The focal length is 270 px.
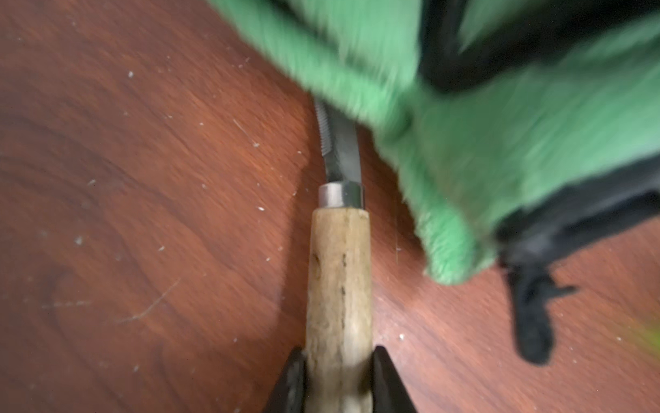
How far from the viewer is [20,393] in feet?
0.266

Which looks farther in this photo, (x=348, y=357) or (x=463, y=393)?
(x=463, y=393)

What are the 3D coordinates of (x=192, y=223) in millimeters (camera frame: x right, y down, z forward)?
(-48, 6, 98)

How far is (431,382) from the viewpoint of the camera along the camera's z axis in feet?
0.367

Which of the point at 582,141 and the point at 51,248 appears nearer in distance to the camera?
the point at 582,141

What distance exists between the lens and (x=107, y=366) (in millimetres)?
86

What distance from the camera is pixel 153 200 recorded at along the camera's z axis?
0.096m

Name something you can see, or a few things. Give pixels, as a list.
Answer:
- green fluffy rag (504, 117)

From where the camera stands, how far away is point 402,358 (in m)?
0.110

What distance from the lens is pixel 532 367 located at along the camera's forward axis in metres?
0.126

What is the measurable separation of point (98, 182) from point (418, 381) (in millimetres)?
135

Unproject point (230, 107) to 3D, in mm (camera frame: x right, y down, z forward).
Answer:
(-38, -36, 106)

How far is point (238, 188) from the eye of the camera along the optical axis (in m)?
0.103

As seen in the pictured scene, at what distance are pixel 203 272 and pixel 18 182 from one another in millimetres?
60

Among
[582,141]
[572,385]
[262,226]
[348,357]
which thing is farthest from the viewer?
[572,385]

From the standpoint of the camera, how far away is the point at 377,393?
0.246 ft

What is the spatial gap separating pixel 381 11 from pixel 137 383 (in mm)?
119

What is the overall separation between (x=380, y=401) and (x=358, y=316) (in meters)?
0.021
